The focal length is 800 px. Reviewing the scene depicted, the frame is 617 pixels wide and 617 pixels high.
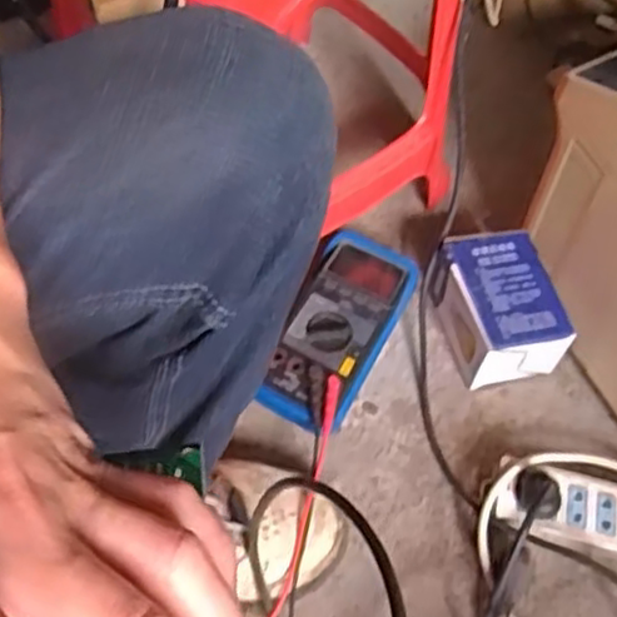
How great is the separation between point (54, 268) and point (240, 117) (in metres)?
0.096

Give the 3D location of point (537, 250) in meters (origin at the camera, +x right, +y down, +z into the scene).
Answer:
(0.219, -0.057, 0.768)

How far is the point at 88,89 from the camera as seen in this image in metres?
0.299

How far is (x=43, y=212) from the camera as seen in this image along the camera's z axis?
0.302 meters

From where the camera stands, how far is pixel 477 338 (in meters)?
0.720

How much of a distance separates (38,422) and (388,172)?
0.548 metres

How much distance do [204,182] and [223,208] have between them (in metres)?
0.015

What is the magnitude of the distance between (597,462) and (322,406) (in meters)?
0.240

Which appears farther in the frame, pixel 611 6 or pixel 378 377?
pixel 611 6

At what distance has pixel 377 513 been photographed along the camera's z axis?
73.1 cm

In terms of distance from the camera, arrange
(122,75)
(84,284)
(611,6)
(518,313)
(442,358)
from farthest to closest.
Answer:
(611,6)
(442,358)
(518,313)
(84,284)
(122,75)

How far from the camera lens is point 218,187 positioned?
30.2 centimetres

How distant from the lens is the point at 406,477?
74.3 centimetres

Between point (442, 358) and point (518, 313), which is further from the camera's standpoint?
point (442, 358)

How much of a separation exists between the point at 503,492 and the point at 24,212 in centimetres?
51.7

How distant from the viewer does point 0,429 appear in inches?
8.88

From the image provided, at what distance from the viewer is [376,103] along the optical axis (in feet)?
3.055

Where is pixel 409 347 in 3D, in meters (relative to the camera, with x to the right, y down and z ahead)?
(0.100, 0.034, 0.809)

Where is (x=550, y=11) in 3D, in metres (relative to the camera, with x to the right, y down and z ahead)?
(0.314, -0.383, 0.989)

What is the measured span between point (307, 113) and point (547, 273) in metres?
0.501

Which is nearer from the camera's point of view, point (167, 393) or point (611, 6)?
point (167, 393)

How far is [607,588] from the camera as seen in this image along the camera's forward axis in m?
0.706

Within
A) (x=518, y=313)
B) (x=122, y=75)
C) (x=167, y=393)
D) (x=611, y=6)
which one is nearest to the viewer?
(x=122, y=75)
